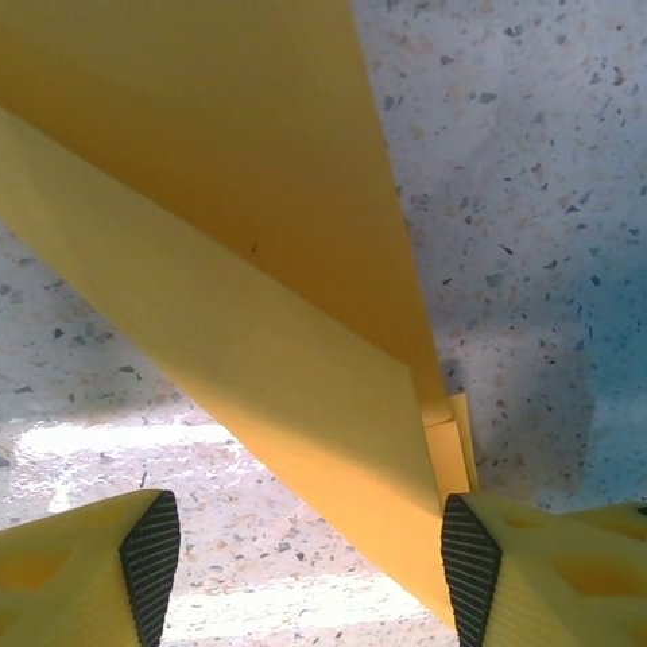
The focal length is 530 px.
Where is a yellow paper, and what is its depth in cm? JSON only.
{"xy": [224, 115], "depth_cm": 9.2}
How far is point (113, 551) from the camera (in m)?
0.067
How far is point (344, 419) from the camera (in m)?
0.117
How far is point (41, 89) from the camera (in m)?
0.085
